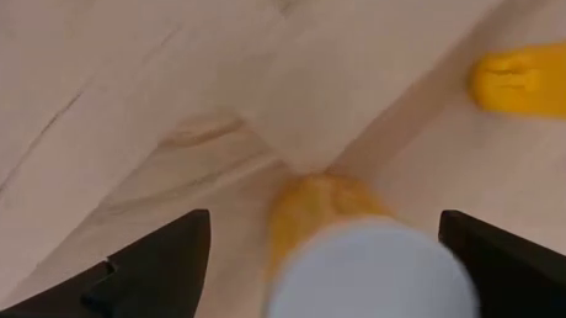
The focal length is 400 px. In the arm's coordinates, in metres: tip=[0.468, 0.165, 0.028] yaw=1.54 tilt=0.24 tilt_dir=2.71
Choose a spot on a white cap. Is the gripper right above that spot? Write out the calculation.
White cap: at (373, 307)
Spot straight below the gripper: (331, 226)
Offset right in the image ≈ 0.002 m
Offset up in the image ≈ -0.007 m
Image right, in the arm's axes = (cos(yaw), sin(yaw)) = (cos(1.54), sin(1.54)) = (0.031, 1.000)
Image up, in the arm's axes = (-sin(yaw), cos(yaw)) = (-1.000, 0.031)
Move = offset right * image right + offset up * image up = 0.002 * (0.031, 1.000) + (-0.007) * (-1.000, 0.031) = (0.007, 0.002) m
New position = tip + move = (0.468, 0.165) + (0.007, 0.002) = (0.475, 0.167) m
Distance to move = sqrt(0.007^2 + 0.002^2) = 0.007 m
Lined up (within 0.02 m)? 0.007 < 0.02, so yes
